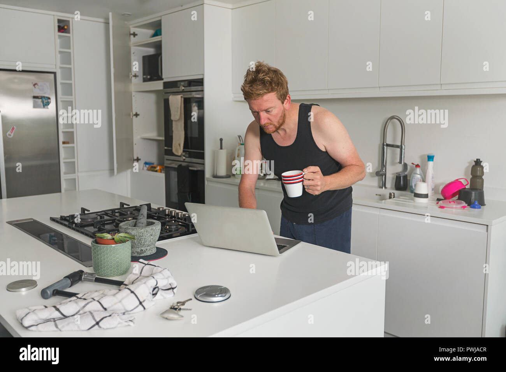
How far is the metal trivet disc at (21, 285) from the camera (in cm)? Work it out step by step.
Opposite edges: (6, 288), (37, 283)
True span ~ 9.0 cm
Apparent span = sqrt((37 - 6)**2 + (288 - 283)**2) = 31 px
Focal length ~ 440 px
Depth = focal length * true span / apparent span = 440 * 9.0 / 31 = 127.7 cm
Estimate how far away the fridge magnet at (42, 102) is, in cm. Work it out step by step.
Opposite edges: (32, 102), (50, 102)
True span ~ 17.8 cm
Apparent span = 50 - 32 = 18 px
Depth = focal length * true span / apparent span = 440 * 17.8 / 18 = 435.1 cm
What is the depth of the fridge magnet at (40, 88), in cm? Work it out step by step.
Opposite edges: (32, 88), (49, 88)
True span ~ 16.8 cm
Apparent span = 49 - 32 = 17 px
Depth = focal length * true span / apparent span = 440 * 16.8 / 17 = 434.8 cm
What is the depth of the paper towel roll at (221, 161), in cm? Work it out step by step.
Opposite edges: (220, 149), (220, 176)
True span ~ 23.6 cm
Apparent span = 176 - 149 = 27 px
Depth = focal length * true span / apparent span = 440 * 23.6 / 27 = 384.6 cm
